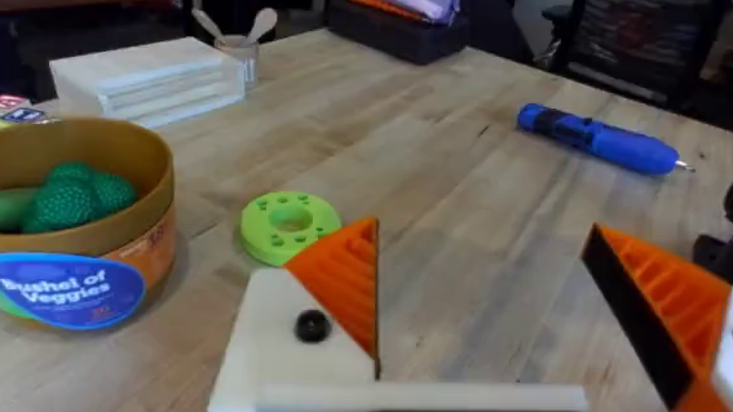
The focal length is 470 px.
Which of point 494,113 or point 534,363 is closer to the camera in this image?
point 534,363

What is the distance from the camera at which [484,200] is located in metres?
0.515

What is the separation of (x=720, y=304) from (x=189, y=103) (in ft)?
1.919

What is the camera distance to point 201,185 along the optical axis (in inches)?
18.86

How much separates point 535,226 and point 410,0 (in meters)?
0.525

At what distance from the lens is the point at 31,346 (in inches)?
12.25

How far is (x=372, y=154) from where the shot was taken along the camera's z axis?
0.568 metres

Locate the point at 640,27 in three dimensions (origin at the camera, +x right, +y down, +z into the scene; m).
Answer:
(0.897, -0.583, 1.544)

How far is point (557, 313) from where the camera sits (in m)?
0.390

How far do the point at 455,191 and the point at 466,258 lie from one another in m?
0.112

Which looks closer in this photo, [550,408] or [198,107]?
[550,408]

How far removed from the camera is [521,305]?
39.2 centimetres

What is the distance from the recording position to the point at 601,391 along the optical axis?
331 mm

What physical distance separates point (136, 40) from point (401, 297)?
2971 mm

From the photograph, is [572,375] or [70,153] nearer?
[572,375]

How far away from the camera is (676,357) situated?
0.401ft

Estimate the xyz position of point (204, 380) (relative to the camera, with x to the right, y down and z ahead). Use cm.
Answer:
(-10.5, 11.4, 30.6)

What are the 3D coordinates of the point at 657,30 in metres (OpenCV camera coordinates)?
(0.933, -0.564, 1.513)

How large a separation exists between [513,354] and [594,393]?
5.9cm

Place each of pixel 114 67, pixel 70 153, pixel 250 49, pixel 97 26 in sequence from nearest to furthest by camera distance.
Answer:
pixel 70 153 < pixel 114 67 < pixel 250 49 < pixel 97 26

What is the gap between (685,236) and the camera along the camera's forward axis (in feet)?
1.660

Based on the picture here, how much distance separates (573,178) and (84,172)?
517mm

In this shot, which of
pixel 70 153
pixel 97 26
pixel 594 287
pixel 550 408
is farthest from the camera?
pixel 97 26
